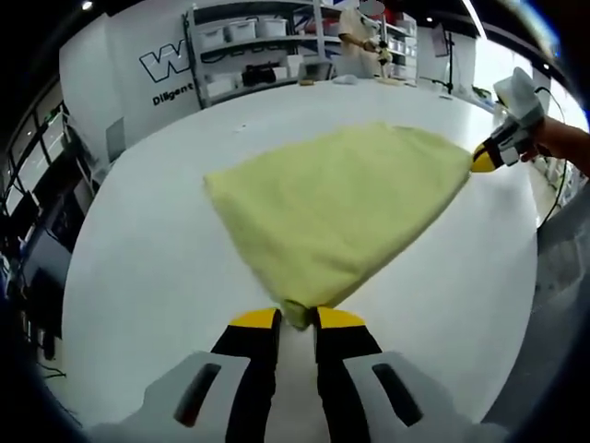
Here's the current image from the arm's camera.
Weighing point (273,59) against the white counter at (167,267) for camera distance, the nearer is the white counter at (167,267).
From the lens, the yellow garment at (336,208) is about seventeen centimetres away.
Looking at point (290,272) and point (416,211), what sits nearer the lens is point (290,272).
